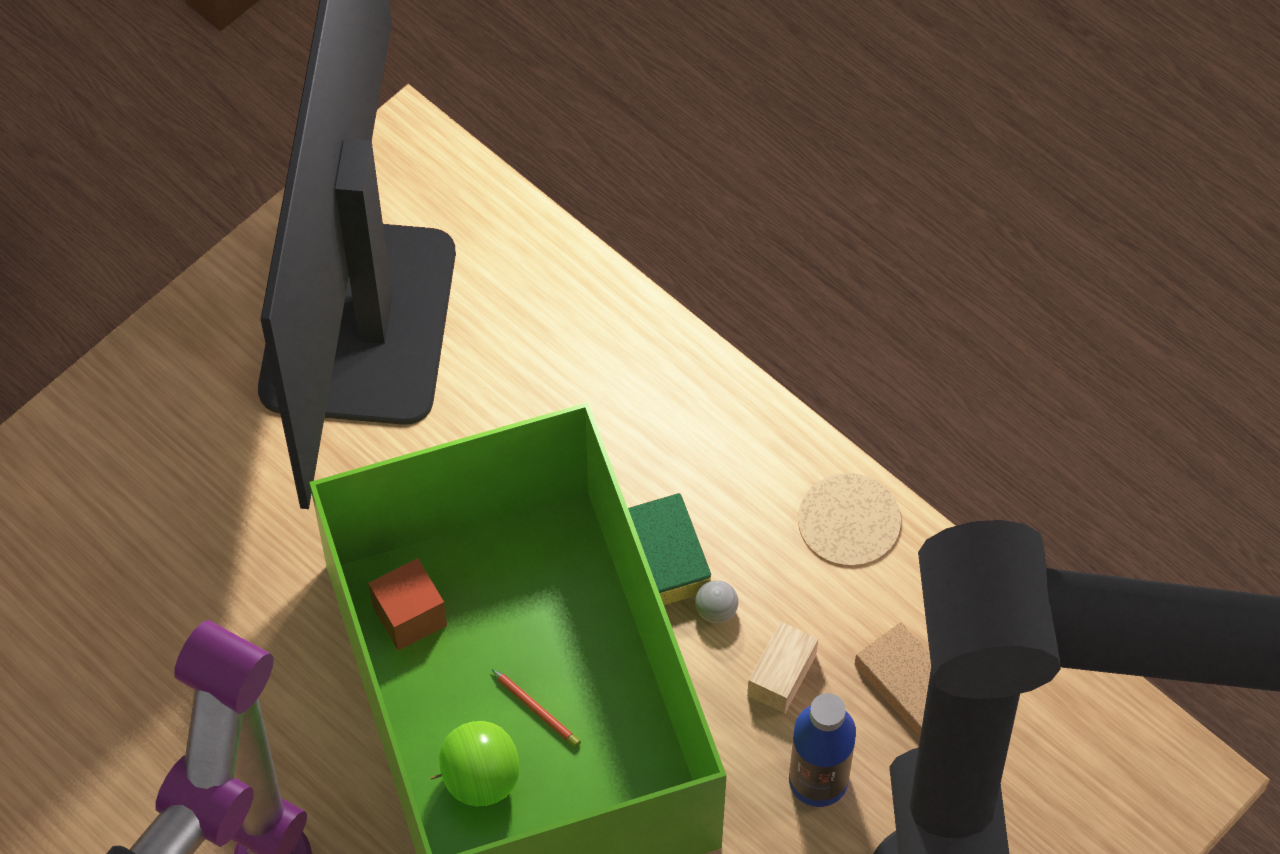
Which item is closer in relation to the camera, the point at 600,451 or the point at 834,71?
the point at 600,451

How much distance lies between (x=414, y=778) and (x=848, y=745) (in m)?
0.40

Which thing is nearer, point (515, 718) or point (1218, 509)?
point (515, 718)

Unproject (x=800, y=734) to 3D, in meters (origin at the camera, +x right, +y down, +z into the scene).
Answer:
(0.139, 0.267, 2.671)

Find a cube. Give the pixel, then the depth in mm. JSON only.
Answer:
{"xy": [407, 604], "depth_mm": 2801}

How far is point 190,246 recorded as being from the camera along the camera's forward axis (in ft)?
12.72

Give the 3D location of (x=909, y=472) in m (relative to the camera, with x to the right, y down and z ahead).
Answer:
(0.326, 0.055, 3.723)

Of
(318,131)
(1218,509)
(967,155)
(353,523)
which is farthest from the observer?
(967,155)

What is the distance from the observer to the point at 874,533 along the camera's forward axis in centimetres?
289.2

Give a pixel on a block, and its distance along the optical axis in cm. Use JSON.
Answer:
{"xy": [782, 667], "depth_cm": 279.2}

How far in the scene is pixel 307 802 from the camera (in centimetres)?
276.7

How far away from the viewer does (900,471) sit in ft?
12.22

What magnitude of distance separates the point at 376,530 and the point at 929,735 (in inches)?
26.86

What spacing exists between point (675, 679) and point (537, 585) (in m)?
0.22

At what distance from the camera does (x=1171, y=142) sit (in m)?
3.95

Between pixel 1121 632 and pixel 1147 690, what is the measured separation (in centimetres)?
63.7

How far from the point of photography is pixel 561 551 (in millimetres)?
2884

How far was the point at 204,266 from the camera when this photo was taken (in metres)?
3.04

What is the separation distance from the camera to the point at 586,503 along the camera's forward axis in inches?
114.51
